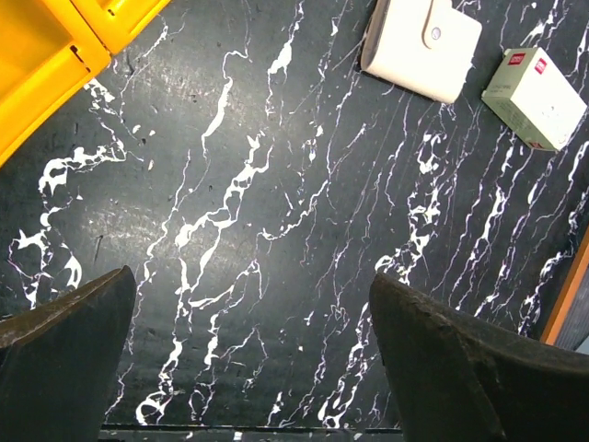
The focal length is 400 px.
Prompt: If I'm looking through this camera, how far away is the point at 148,118?
Response: 284 mm.

Prompt: In this photo, does the point at 92,332 lie less than 70 mm from the point the shot was taken from? Yes or no?
Response: No.

Prompt: Checking: how far is the point at 409,385 from my camera right now?
Response: 113 mm.

Prompt: how far apart the point at 148,118 and the point at 572,120
Response: 439 mm.

Prompt: How far is the point at 586,88 from me, looking through this camera?
Response: 504 mm.

Prompt: From the camera, how far is the point at 121,24?
Response: 223 mm.

